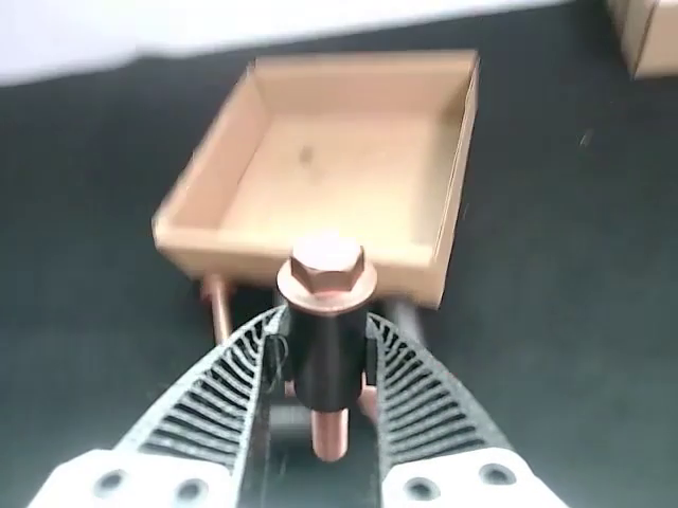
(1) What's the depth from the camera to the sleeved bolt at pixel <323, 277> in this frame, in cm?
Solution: roughly 10.7 cm
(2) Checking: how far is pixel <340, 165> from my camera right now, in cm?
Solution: roughly 30.7 cm
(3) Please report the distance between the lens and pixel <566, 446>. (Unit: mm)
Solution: roughly 194 mm
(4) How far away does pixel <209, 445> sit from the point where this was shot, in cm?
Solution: roughly 8.3 cm
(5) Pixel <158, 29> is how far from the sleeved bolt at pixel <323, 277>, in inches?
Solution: roughly 17.5 in
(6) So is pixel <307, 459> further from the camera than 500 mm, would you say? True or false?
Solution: false
